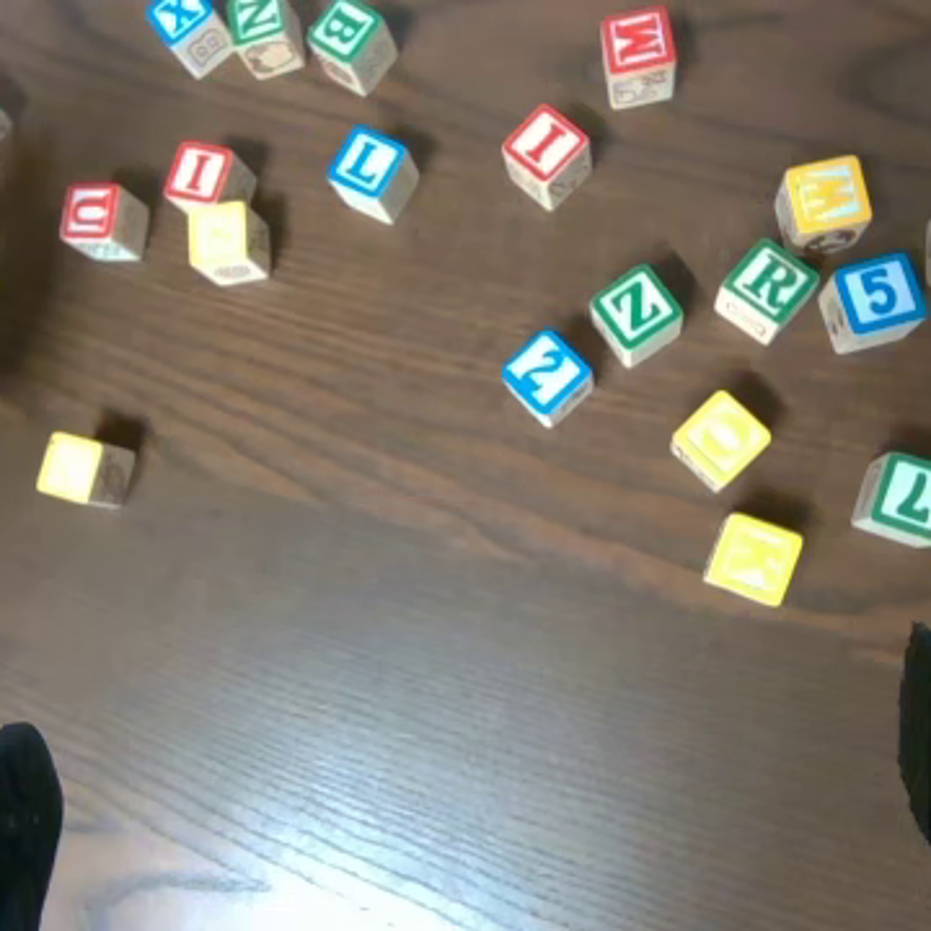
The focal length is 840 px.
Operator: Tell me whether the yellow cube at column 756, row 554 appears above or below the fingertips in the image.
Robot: above
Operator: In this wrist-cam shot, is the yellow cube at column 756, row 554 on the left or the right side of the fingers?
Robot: right
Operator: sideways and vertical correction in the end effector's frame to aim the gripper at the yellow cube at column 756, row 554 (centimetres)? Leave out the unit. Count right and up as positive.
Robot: [12.2, -10.4]
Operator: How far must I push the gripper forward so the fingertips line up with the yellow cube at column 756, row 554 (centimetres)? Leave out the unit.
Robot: 22.3
